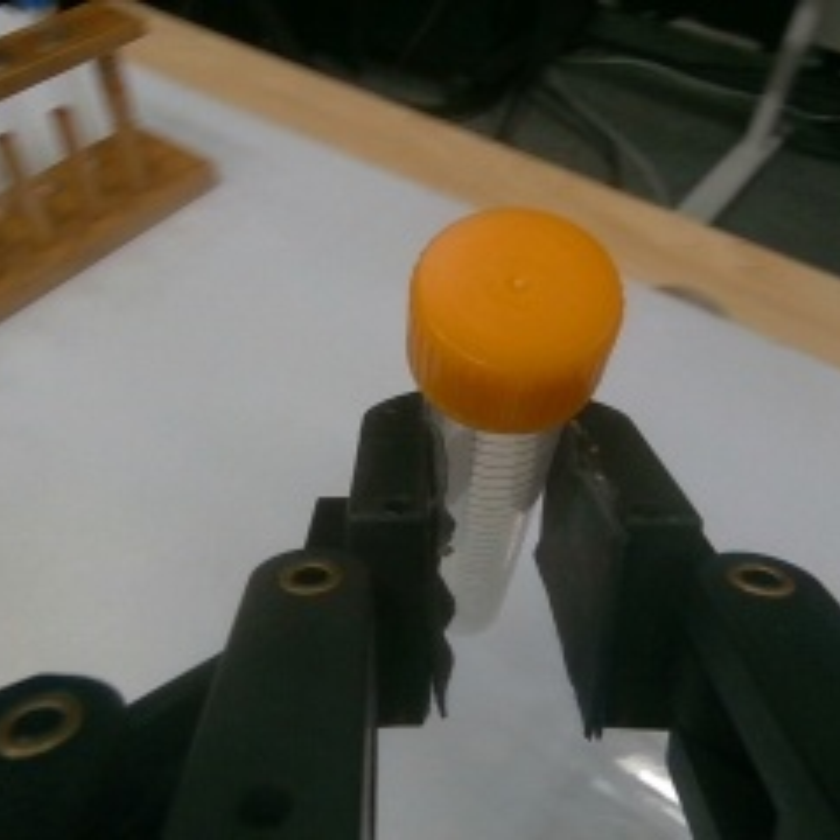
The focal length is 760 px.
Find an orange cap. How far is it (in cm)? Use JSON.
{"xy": [516, 288], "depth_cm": 6.2}
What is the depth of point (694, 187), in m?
1.54
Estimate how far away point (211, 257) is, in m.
0.39
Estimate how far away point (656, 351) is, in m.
0.36
